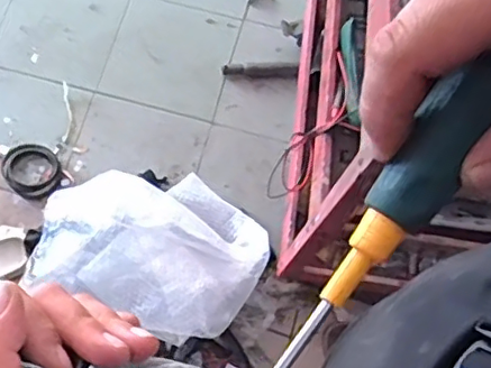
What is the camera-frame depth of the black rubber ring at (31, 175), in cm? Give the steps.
Edges: (1, 172), (62, 172)
Physical size parallel to the image plane ≈ 14.7 cm
Size in pixels = 62 - 1 = 61 px
Focal length ≈ 640 px
Depth = focal length × physical size / size in pixels = 640 × 14.7 / 61 = 154.2 cm
